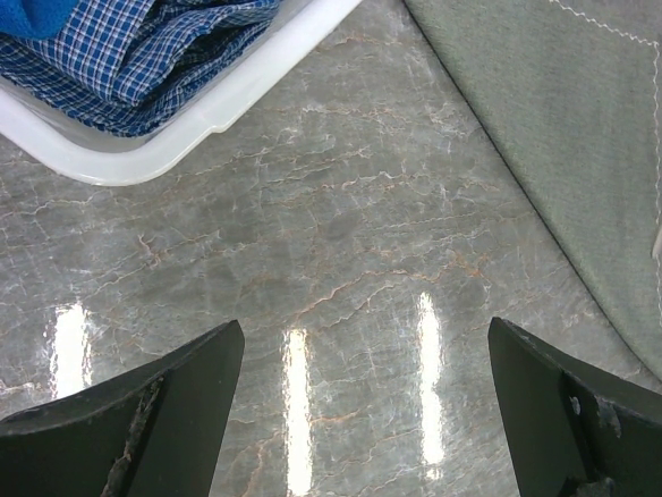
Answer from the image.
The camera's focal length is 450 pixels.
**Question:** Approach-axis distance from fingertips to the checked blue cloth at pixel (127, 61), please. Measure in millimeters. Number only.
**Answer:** 142

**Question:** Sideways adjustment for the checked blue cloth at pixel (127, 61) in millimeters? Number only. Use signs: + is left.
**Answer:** 119

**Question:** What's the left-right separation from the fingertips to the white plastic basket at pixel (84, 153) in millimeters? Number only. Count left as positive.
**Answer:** 118

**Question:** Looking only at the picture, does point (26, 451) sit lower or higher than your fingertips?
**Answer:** lower

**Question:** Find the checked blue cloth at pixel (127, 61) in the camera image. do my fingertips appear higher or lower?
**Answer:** lower

